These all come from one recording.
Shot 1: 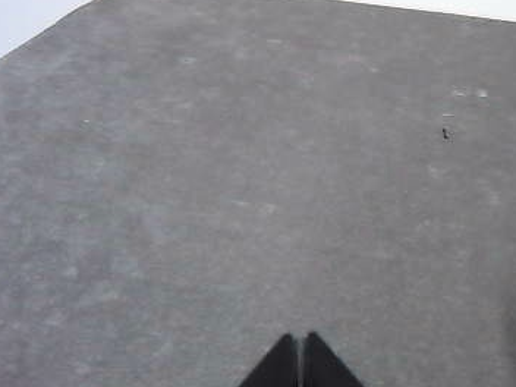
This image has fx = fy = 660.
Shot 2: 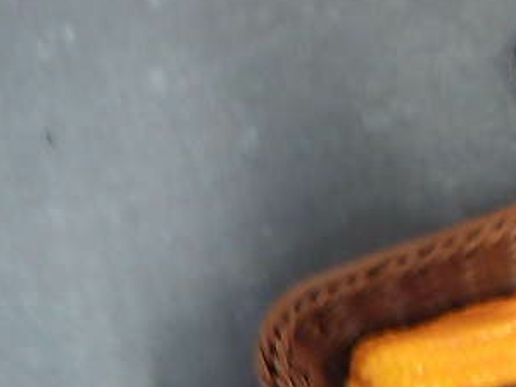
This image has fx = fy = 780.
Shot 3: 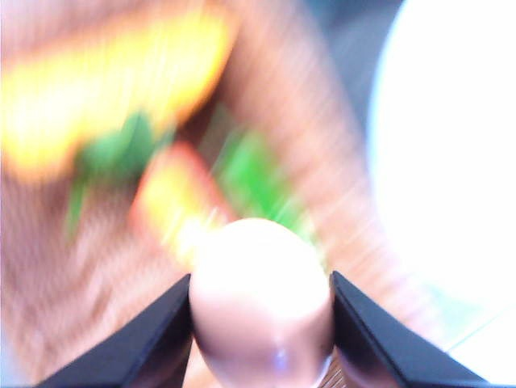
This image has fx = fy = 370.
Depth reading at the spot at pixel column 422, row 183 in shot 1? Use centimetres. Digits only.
40.8

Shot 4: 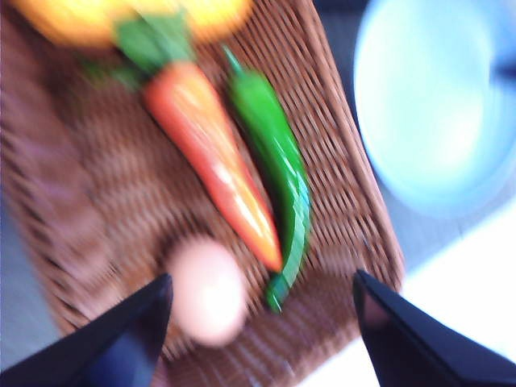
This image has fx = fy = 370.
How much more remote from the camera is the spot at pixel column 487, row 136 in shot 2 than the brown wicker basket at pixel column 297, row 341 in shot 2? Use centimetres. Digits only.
9.8

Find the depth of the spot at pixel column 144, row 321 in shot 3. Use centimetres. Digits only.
9.1

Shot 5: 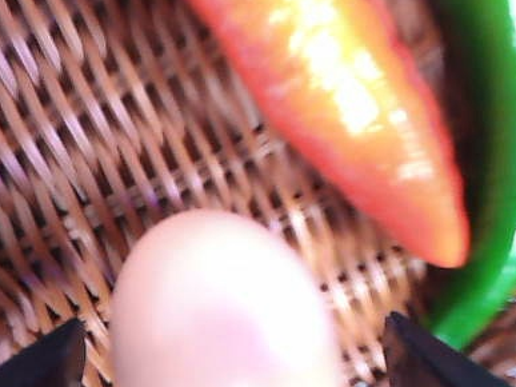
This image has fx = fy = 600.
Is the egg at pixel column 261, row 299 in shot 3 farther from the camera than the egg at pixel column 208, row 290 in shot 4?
no

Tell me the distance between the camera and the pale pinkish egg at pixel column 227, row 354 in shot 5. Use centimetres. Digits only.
11.2

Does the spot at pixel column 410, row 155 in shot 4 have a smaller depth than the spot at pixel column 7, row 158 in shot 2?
yes

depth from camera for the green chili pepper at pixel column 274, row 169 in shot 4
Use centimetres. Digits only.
25.1

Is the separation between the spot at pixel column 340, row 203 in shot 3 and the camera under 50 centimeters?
yes

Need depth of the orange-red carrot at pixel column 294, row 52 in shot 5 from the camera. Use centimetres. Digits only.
11.1

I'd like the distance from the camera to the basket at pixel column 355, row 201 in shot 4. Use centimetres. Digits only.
25.8

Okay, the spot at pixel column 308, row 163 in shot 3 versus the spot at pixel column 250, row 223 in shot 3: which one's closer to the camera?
spot at pixel column 250, row 223 in shot 3

